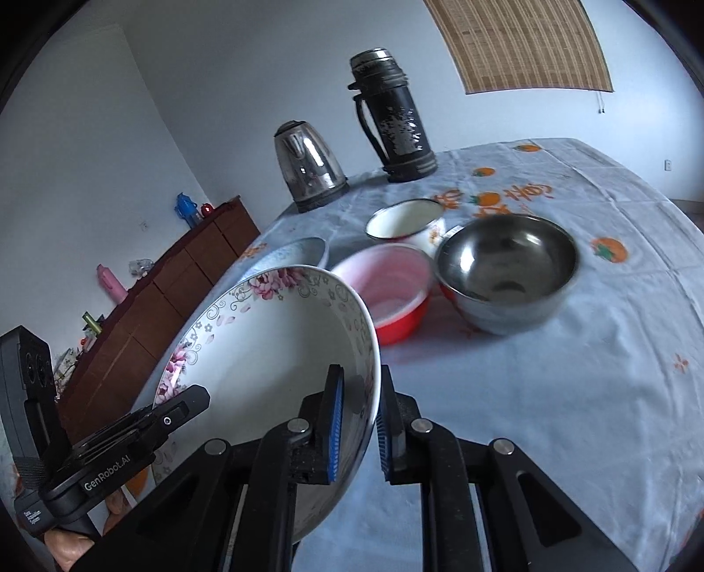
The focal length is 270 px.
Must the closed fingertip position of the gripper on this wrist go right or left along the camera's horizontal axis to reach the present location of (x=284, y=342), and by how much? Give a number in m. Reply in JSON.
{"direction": "left", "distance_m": 0.045}

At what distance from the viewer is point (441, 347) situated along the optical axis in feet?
0.74

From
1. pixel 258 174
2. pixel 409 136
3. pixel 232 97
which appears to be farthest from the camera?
pixel 258 174

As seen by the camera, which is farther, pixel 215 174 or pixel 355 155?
pixel 215 174

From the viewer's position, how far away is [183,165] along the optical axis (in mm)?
2133

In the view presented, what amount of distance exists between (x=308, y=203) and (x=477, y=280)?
0.56 metres

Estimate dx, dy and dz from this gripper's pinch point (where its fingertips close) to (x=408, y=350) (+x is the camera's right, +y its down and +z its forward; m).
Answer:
(0.047, 0.006, 0.107)

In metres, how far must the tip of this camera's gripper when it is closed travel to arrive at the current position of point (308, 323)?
0.05

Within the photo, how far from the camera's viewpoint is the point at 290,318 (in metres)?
0.17

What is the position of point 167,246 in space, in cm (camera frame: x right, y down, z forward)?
(-175.7, -53.5, 206.4)

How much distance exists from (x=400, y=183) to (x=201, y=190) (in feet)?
8.76

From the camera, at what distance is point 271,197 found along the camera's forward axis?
226.1cm

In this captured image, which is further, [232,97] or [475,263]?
[232,97]

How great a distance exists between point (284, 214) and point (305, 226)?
0.21 meters

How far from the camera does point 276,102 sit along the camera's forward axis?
1582 mm

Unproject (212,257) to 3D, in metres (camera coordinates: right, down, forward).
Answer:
(-1.214, -0.387, 2.059)

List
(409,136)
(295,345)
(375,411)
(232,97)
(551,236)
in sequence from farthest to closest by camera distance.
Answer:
(232,97), (409,136), (551,236), (295,345), (375,411)

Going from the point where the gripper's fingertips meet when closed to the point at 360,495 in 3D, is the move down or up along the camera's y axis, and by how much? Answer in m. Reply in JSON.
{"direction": "down", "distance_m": 0.097}

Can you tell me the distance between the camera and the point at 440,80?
1.22 meters

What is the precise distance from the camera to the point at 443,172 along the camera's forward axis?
1.811 ft

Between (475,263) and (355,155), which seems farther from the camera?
(355,155)

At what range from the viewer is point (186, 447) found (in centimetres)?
14.0

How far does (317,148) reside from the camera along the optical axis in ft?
2.01

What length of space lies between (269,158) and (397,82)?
1.89 m

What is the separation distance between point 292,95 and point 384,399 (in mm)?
2168

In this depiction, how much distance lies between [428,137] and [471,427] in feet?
6.19

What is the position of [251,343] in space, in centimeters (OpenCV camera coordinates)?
(-7.2, 2.8, 17.7)
